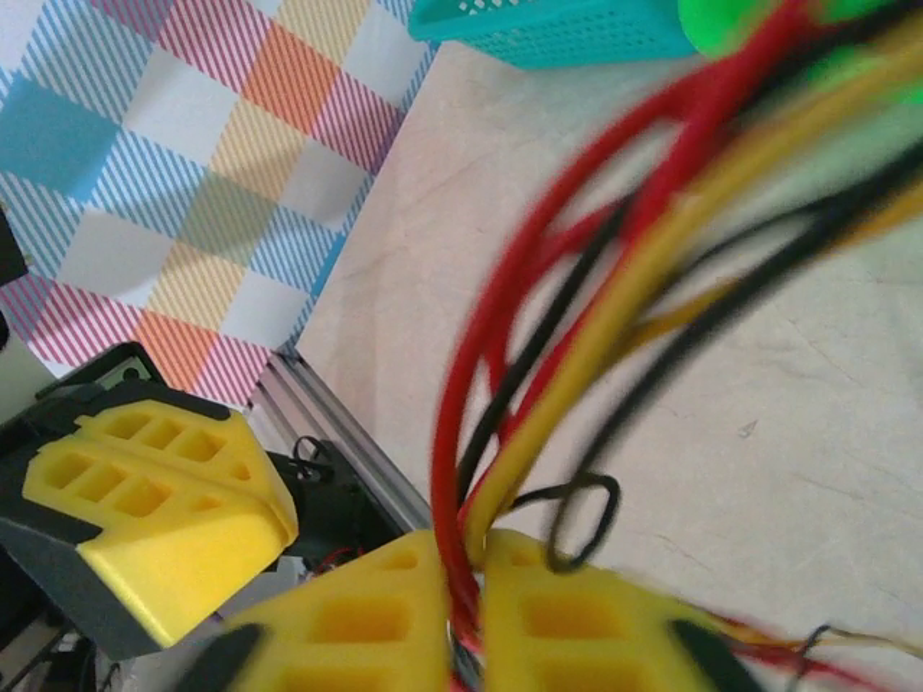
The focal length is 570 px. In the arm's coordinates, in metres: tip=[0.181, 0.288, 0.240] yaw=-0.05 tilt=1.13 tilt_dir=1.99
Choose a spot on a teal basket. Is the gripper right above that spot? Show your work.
Teal basket: at (555, 43)
Where the gripper would land: (842, 606)
Error right in the picture ≈ -0.062 m
Error up in the picture ≈ 0.378 m
Picture right, in the arm's axes = (cos(yaw), sin(yaw)) = (cos(-0.05), sin(-0.05)) = (0.999, -0.050)
Picture up, in the arm's axes = (-sin(yaw), cos(yaw)) = (0.050, 0.999)
Move = error right × picture right + error up × picture up = -0.062 × (0.999, -0.050) + 0.378 × (0.050, 0.999) = (-0.043, 0.381) m
Goal = tip + move = (0.181, 0.288) + (-0.043, 0.381) = (0.138, 0.669) m
Distance to move = √((-0.043)² + 0.381²) = 0.383 m
Lined up (within 0.02 m)? 0.383 ≥ 0.02, so no
